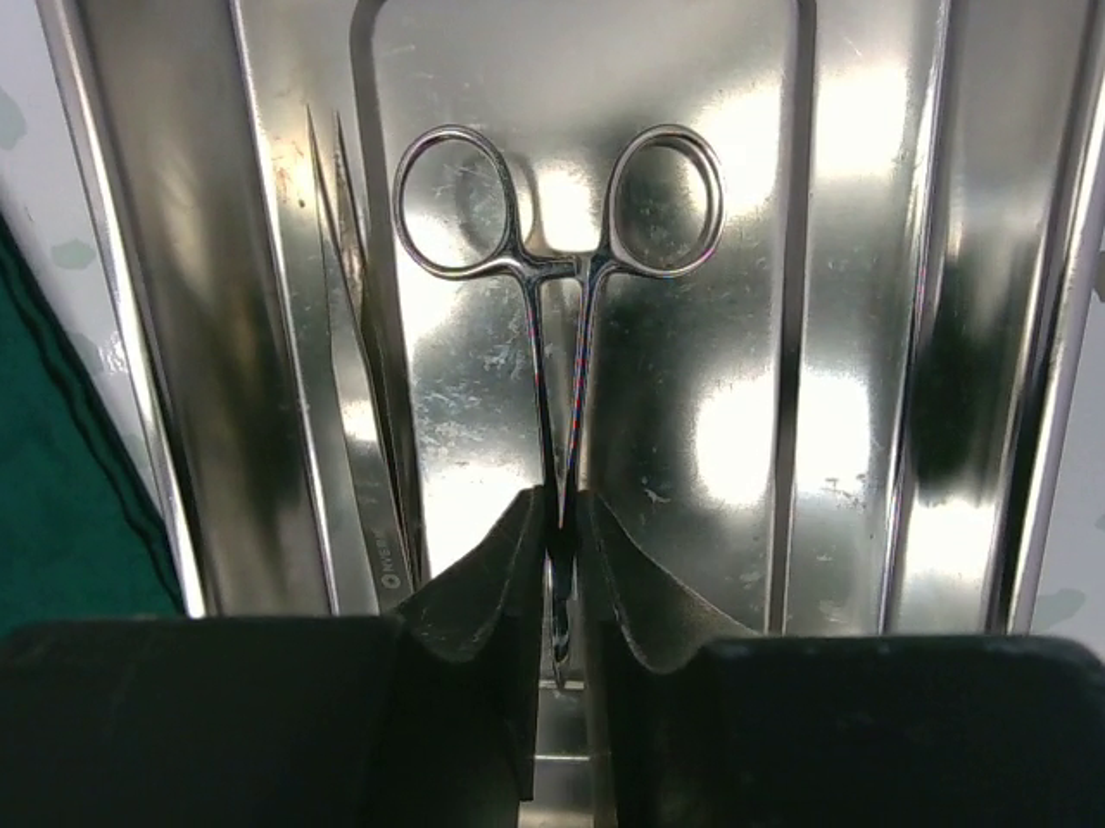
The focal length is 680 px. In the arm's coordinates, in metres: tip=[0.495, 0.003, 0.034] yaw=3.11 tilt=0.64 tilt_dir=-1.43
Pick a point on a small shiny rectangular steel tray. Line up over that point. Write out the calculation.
Small shiny rectangular steel tray: at (864, 259)
Where the gripper would land: (560, 506)
Offset right in the picture ≈ 0.063 m
Offset up in the picture ≈ 0.053 m
Picture right, in the arm's axes = (cos(yaw), sin(yaw)) = (cos(3.11), sin(3.11)) = (-1.000, 0.032)
Picture up, in the arm's axes = (-sin(yaw), cos(yaw)) = (-0.032, -1.000)
Move = offset right × picture right + offset up × picture up = 0.063 × (-1.000, 0.032) + 0.053 × (-0.032, -1.000) = (-0.065, -0.051) m
New position = tip + move = (0.495, 0.003) + (-0.065, -0.051) = (0.430, -0.048) m
Distance to move = √((-0.065)² + (-0.051)²) = 0.083 m
Lined up before moving (within 0.02 m)? 0.083 ≥ 0.02, so no
